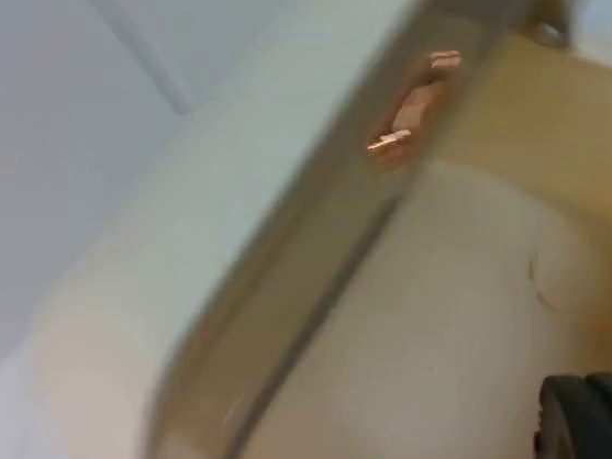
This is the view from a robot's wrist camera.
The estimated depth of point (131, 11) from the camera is 17.7 in.
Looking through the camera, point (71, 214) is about 20.2 in away.
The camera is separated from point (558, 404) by 4.2 in.
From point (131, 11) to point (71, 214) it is 6.3 in.
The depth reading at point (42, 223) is 19.7 in.
